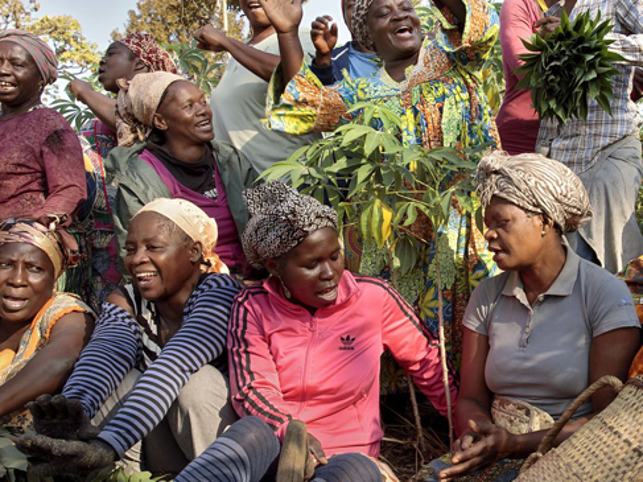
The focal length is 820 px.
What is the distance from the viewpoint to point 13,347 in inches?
130

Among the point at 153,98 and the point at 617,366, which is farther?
the point at 153,98

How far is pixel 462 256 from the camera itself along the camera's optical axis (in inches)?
136

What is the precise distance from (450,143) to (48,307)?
175 centimetres

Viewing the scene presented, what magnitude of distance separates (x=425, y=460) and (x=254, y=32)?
2568 mm

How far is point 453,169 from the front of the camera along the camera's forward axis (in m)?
3.10

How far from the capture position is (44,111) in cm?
414

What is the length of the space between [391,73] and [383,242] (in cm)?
95

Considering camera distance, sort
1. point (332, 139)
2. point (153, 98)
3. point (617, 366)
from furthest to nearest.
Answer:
point (153, 98) > point (332, 139) > point (617, 366)

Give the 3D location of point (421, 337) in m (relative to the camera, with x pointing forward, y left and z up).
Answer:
(3.16, -0.39, -0.37)

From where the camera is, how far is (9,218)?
3.62 m

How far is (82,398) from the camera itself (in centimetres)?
296

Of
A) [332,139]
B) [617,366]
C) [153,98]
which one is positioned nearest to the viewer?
[617,366]

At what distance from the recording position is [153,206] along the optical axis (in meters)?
3.34

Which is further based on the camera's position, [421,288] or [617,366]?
[421,288]

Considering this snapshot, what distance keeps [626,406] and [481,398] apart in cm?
84

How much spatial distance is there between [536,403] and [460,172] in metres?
1.02

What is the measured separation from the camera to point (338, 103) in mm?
3841

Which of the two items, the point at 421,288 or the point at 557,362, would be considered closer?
the point at 557,362

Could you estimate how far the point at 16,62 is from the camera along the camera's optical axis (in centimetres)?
411

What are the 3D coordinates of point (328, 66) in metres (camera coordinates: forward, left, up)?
(4.20, -0.04, 0.89)

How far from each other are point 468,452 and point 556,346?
54 cm

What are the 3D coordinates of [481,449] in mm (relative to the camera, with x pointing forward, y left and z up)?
(2341, -457, -594)
